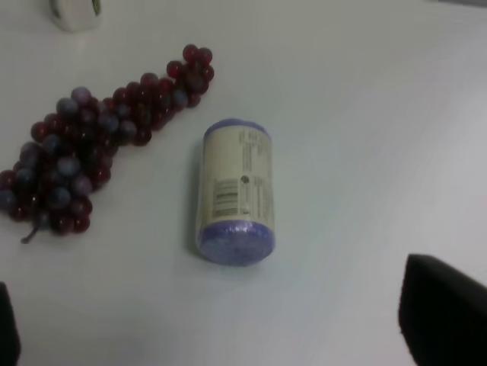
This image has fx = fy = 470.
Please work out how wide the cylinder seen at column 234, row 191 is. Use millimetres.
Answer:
60
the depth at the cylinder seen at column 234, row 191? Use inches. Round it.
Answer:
14
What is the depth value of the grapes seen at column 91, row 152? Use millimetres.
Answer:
398
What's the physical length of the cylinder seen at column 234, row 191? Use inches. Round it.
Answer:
5
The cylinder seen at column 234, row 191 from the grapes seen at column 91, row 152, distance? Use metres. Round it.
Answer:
0.13
